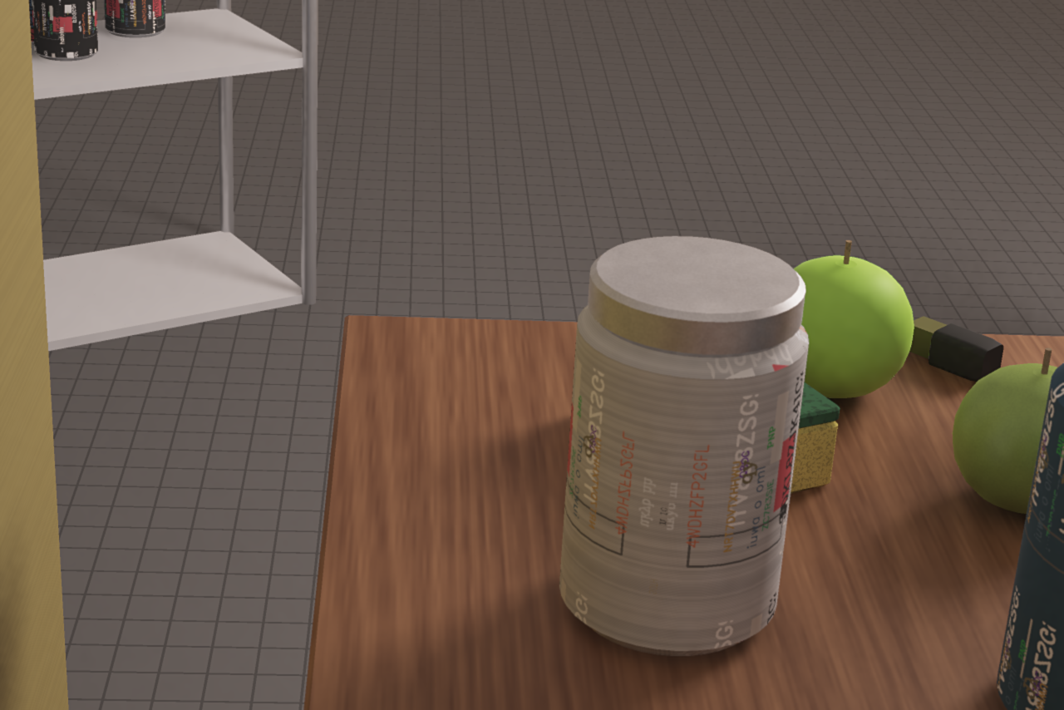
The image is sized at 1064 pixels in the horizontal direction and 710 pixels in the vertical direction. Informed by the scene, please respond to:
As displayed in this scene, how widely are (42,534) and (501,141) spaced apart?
2.272m

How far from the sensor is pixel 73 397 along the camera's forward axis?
7.233 feet

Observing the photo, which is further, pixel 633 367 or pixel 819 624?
pixel 819 624

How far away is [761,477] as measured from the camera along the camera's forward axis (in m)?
0.622

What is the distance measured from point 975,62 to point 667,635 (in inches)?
127.98

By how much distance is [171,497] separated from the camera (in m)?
2.006

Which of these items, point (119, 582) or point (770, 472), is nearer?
point (770, 472)

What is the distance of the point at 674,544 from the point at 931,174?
2.564 metres

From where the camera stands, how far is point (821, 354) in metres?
0.806

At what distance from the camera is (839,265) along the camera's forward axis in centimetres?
81.9

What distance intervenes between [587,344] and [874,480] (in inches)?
7.85

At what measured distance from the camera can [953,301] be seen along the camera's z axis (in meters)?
2.608

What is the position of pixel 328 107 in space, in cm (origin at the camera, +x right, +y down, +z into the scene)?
(-34.1, -41.5, 324.4)

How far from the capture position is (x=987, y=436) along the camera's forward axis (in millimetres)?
728

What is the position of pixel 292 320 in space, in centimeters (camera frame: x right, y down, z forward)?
(-30.2, -4.3, 243.5)

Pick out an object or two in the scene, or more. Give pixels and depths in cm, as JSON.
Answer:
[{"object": "plug", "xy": [956, 348], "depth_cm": 85.9}]

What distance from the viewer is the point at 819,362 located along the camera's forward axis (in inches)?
31.82

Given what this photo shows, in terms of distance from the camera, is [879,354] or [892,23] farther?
[892,23]
